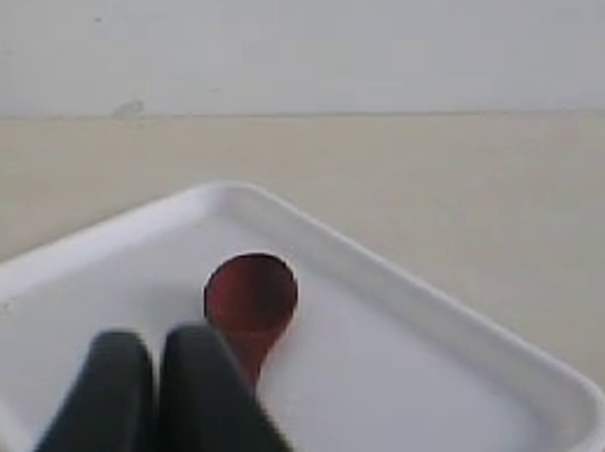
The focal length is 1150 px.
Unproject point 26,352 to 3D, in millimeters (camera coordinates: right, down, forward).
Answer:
(-121, 56, 509)

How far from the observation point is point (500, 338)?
488 millimetres

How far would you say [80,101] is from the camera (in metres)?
0.73

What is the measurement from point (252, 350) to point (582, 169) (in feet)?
0.76

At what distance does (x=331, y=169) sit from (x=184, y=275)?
0.417 ft

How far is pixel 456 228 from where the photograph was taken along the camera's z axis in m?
0.58

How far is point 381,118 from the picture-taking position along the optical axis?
0.70 meters

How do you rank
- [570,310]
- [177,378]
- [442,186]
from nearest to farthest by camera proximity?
[177,378]
[570,310]
[442,186]

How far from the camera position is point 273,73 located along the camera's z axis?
27.48 inches

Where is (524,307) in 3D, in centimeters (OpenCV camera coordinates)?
(9.4, 3.4, 52.3)

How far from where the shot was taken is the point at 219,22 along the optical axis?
0.68 m

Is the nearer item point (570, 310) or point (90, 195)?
point (570, 310)

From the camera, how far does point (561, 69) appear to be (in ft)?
2.21

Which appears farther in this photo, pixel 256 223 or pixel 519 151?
pixel 519 151

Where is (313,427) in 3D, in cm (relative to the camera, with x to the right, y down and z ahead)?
(0.3, 7.7, 46.0)

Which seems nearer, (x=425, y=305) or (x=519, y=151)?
(x=425, y=305)

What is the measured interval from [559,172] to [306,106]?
0.16 meters

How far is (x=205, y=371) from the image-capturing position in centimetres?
10.6

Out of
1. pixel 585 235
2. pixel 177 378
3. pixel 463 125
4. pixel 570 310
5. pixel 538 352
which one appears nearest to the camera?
pixel 177 378

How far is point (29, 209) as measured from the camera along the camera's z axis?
0.63 meters

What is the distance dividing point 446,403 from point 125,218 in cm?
19.7

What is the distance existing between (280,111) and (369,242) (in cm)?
16.1

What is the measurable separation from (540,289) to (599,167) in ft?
0.40
